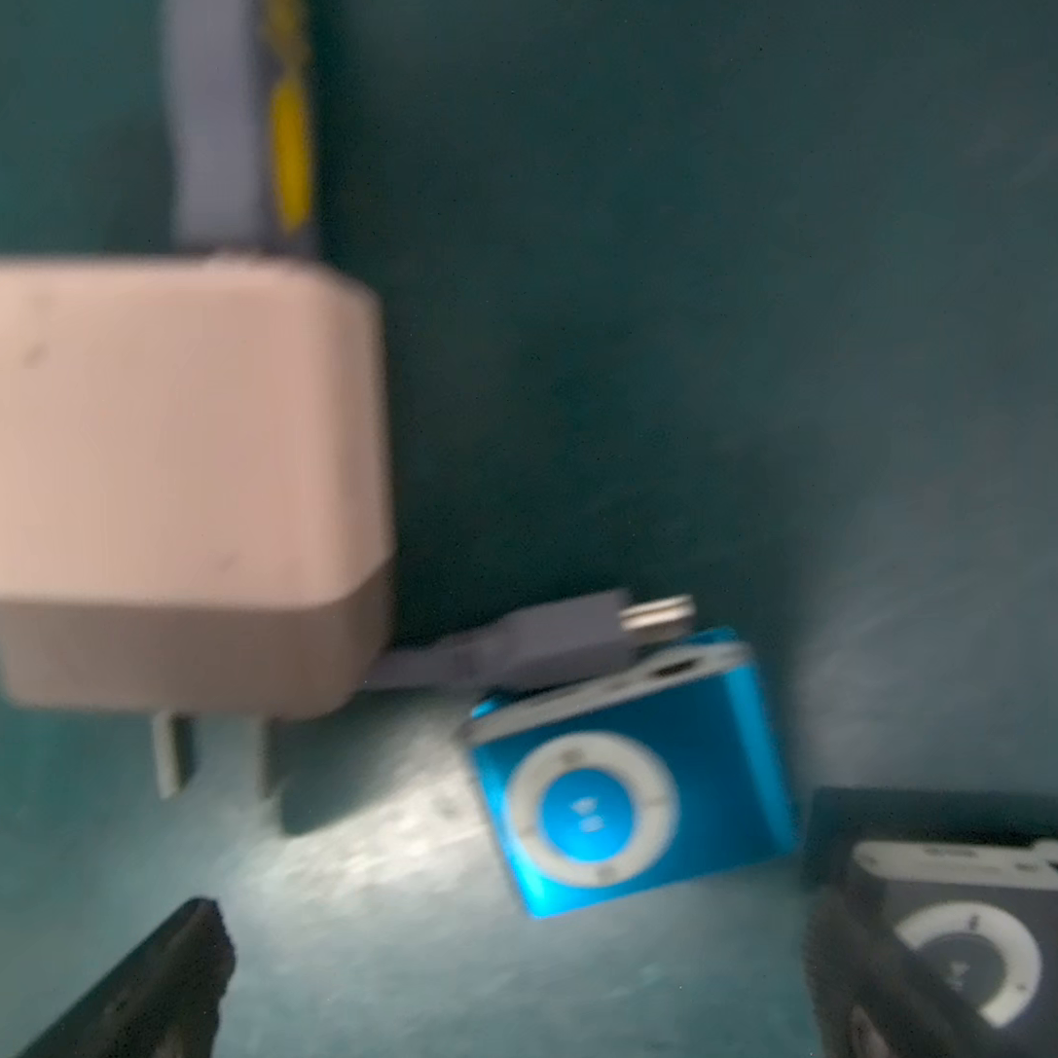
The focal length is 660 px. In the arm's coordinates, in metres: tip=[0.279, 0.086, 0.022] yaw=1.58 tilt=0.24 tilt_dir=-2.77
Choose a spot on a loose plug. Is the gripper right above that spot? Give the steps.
Loose plug: at (565, 646)
Where the gripper would land: (522, 876)
Gap right in the picture ~ 0.005 m
Gap up in the picture ~ 0.041 m
Picture right, in the arm's axes = (cos(yaw), sin(yaw)) = (cos(1.58), sin(1.58)) = (-0.009, 1.000)
Picture up, in the arm's axes = (-sin(yaw), cos(yaw)) = (-1.000, -0.009)
Move = gap right * picture right + gap up * picture up = 0.005 * (-0.009, 1.000) + 0.041 * (-1.000, -0.009) = (-0.041, 0.005) m
Goal = tip + move = (0.279, 0.086) + (-0.041, 0.005) = (0.238, 0.091) m
Length of the move = sqrt((-0.041)**2 + 0.005**2) = 0.041 m
Lined up (within 0.02 m)? 0.041 >= 0.02, so no
